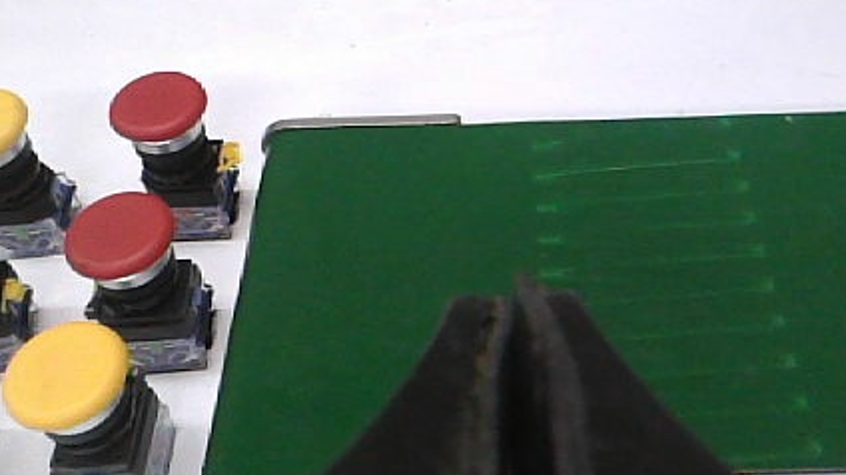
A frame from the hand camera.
Suppose a camera move to centre the red button located at 156,106 is too large. Which side of centre will the red button located at 156,106 end up on, left or right? Answer in JSON.
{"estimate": "right"}

With the camera held level facing south, which way from centre lies the yellow button located at 62,378, east or west? Answer in JSON.
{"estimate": "east"}

After applying np.flipud to the image, which would appear lower, the yellow button located at 62,378 or the red button located at 156,106? Answer in JSON.
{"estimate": "the red button"}

If the red button located at 156,106 were pushed to the right in the image, would it end up nearer the photo's centre? Answer in JSON.
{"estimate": "yes"}

